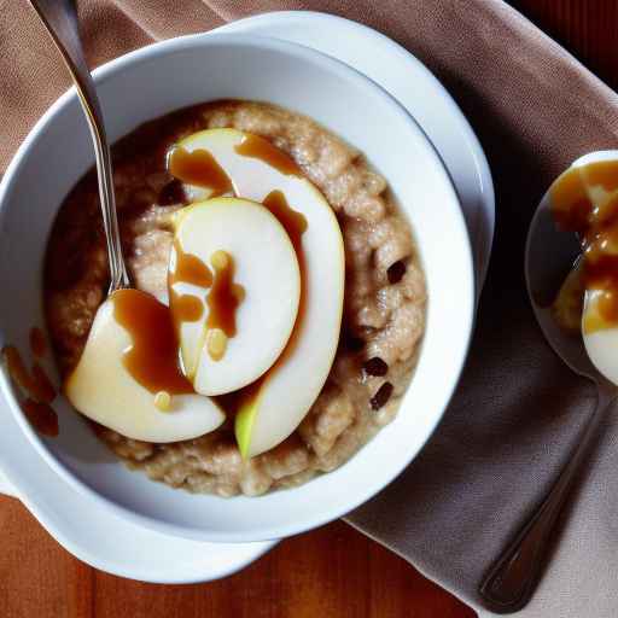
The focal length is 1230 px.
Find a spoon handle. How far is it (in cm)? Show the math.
Location: (537, 529)
Opposite edges: (494, 611), (612, 386)
Apparent size = sqrt((612 - 494)^2 + (611 - 386)^2) = 254 px
True size: about 7.9 cm
Distance = focal length * true size / apparent size = 1230 * 7.9 / 254 = 38.3 cm
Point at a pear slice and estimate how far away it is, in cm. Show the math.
Location: (316, 284)
Opposite edges: (263, 139), (292, 431)
Apparent size = sqrt((292 - 263)^2 + (431 - 139)^2) = 293 px
True size: about 7.9 cm
Distance = focal length * true size / apparent size = 1230 * 7.9 / 293 = 33.2 cm
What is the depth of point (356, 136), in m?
0.343
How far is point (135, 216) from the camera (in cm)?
33.9
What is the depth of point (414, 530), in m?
0.381
